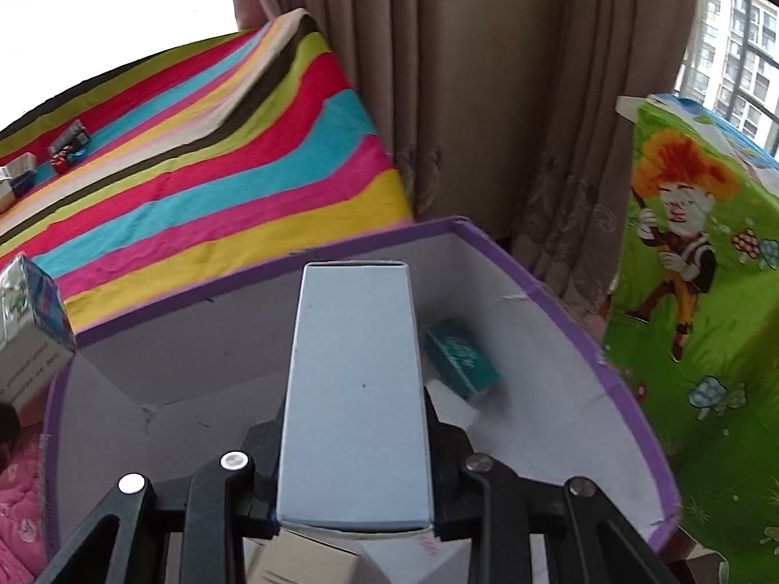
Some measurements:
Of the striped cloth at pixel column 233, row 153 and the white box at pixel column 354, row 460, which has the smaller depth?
Going with the white box.
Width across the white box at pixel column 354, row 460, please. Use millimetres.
36 millimetres, roughly.
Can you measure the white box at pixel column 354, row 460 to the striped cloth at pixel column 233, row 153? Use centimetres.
That's roughly 36.0 centimetres.
